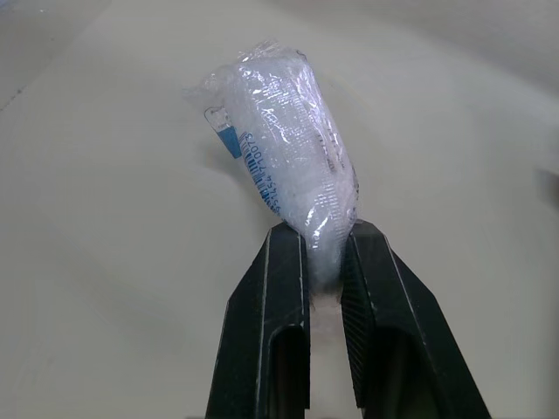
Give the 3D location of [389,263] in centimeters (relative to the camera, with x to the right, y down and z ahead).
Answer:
(2.2, 1.1, 7.0)

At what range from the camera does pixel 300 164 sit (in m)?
0.090

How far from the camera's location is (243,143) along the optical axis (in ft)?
0.325

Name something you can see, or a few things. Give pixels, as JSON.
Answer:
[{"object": "clear-wrapped bandage roll", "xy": [284, 175]}]

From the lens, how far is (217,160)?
0.113 metres

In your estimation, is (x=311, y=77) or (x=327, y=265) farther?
(x=311, y=77)

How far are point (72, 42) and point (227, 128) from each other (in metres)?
0.070

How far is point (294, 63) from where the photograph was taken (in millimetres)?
103

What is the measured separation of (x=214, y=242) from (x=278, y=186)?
2.7 cm

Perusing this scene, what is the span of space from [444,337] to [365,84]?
104mm

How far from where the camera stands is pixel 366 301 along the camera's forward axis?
0.063 meters

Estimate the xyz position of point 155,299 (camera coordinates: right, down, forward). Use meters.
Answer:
(-0.035, 0.025, 0.094)

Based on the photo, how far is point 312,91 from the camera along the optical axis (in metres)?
0.102

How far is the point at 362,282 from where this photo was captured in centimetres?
6.6

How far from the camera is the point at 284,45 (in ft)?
0.442

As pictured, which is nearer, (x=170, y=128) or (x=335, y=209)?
(x=335, y=209)

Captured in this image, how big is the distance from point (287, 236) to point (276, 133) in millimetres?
31
